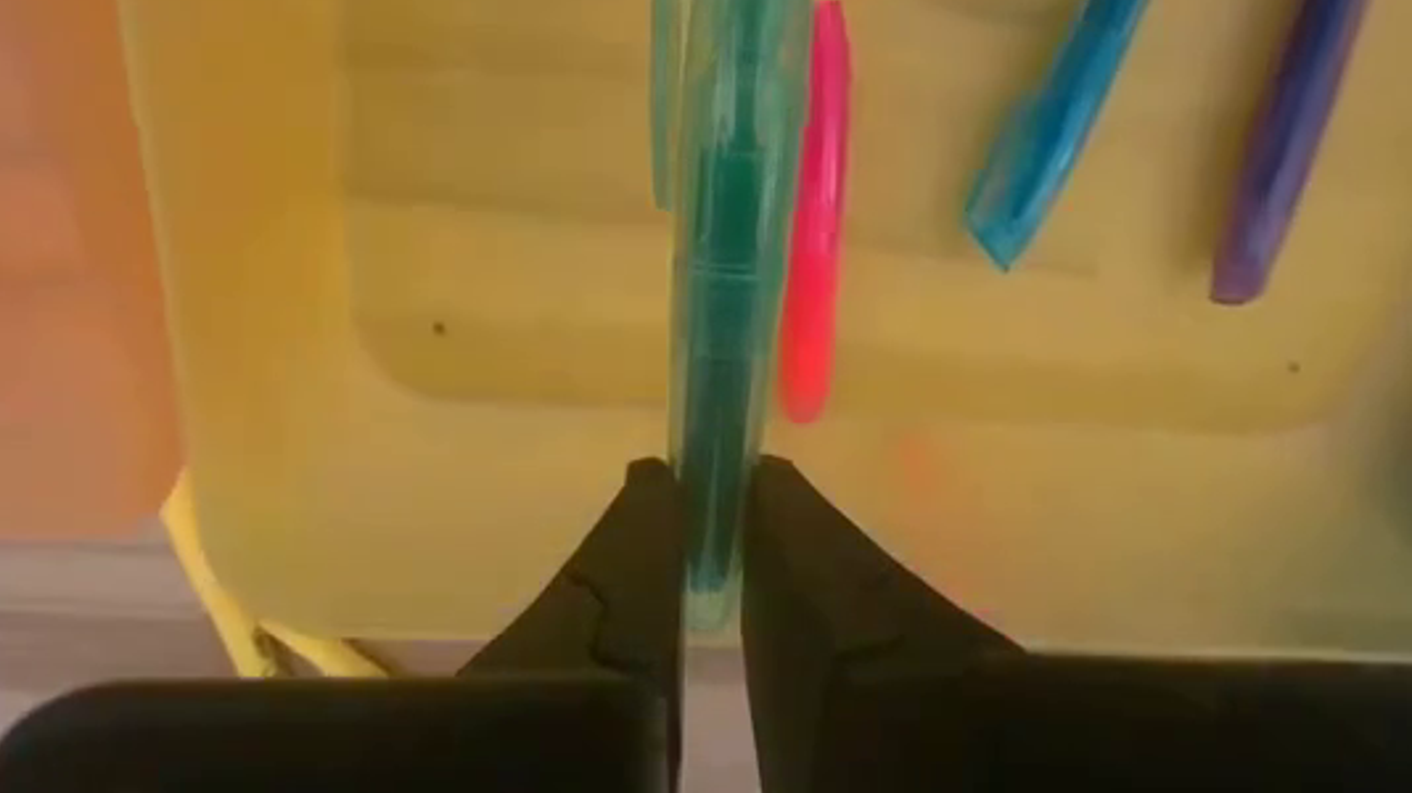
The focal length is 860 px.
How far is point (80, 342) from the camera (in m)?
0.189
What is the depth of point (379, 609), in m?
0.223
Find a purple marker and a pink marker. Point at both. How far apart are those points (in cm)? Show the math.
Purple marker: at (1286, 138), depth ≈ 17.2 cm
Pink marker: at (815, 252), depth ≈ 17.5 cm
Offset in the image plane ≈ 9.9 cm
Depth offset = 17.5 − 17.2 = 0.3 cm
Total distance = √(offset in the image plane² + depth offset²) = √(9.9² + 0.3²) = 9.9 cm
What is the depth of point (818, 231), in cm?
17.3
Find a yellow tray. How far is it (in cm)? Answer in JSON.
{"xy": [1109, 445], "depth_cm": 21.0}
